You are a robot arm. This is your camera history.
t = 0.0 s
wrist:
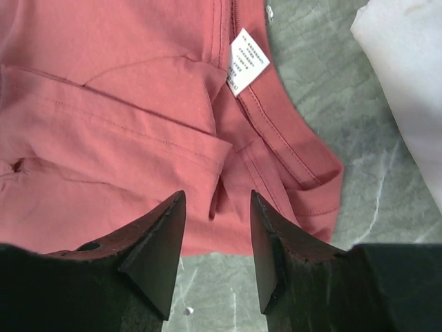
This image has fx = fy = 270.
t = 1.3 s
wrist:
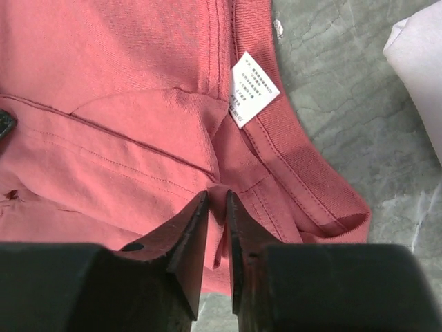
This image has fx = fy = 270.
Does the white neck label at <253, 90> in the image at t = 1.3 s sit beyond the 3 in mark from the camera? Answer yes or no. Yes.
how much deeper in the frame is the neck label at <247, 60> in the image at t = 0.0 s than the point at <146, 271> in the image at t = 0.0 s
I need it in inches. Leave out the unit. 3.2
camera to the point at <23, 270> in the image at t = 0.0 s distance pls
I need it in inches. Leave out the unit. 1.5
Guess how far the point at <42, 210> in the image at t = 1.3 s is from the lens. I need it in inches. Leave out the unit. 9.5
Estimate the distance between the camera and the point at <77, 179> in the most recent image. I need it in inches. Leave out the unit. 7.4
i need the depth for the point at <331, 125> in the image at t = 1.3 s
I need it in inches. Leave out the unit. 5.4
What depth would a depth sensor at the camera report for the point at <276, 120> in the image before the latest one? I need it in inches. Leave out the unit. 6.9
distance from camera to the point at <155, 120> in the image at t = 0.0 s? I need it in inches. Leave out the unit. 7.4
